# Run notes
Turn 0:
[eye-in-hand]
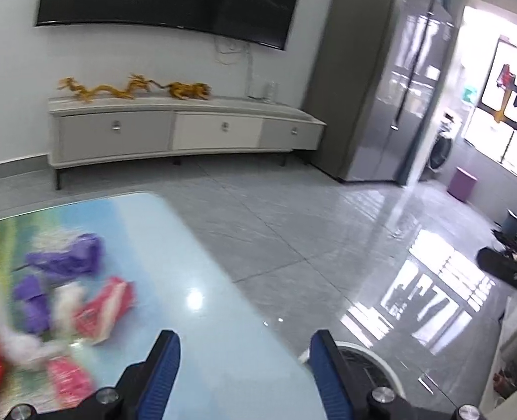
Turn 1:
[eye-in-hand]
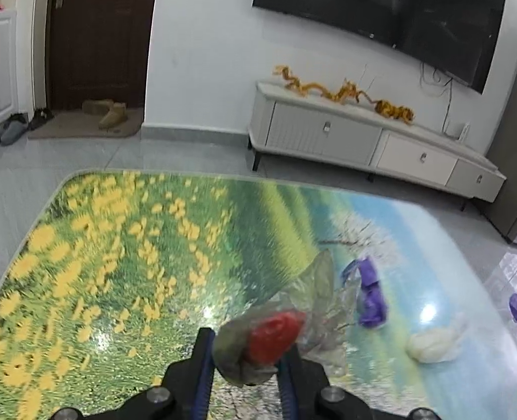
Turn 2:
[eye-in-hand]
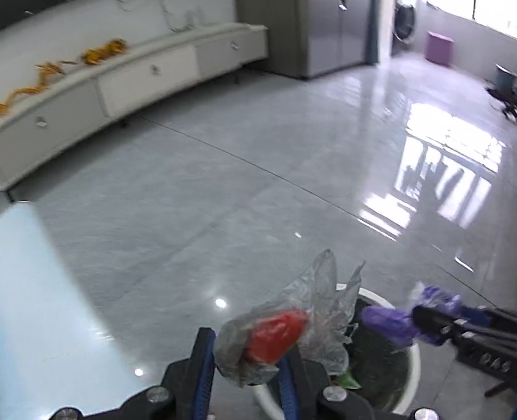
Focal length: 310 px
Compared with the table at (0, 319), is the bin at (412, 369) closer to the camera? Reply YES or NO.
NO

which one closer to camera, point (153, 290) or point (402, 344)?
Point (402, 344)

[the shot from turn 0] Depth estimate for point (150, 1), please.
1.28m

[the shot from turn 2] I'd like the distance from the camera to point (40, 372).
0.18m

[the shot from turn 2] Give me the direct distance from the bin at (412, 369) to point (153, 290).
0.67m

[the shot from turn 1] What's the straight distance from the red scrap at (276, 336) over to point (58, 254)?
0.26m

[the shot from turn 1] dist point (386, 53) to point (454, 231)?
1.11m

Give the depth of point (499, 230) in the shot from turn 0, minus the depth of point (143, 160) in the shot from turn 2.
1.60m

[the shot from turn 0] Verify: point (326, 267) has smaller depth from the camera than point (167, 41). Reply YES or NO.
YES

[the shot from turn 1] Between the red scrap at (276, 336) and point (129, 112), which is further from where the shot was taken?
Point (129, 112)

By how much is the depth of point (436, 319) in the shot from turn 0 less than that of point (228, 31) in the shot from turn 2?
0.54m

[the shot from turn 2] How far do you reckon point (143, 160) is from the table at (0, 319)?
1.14m

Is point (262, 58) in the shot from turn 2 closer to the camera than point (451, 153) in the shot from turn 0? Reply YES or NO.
YES

